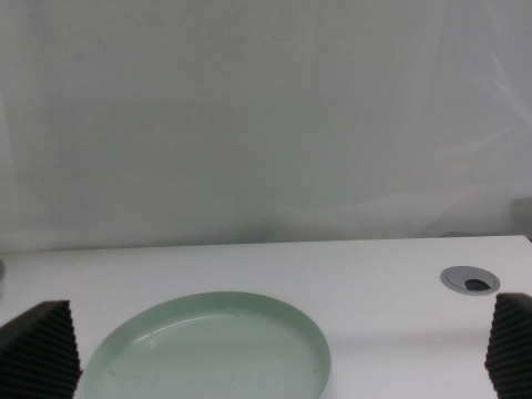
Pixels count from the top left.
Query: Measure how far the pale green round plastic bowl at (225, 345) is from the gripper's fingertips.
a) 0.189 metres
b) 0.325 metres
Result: b
